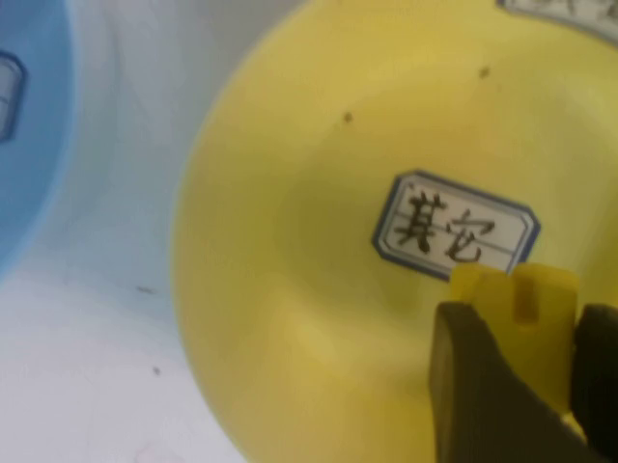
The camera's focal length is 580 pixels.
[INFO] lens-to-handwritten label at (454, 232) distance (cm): 14.8
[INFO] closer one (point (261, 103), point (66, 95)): point (261, 103)
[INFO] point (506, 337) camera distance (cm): 11.6
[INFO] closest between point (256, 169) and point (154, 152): point (256, 169)
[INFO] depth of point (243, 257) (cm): 13.5
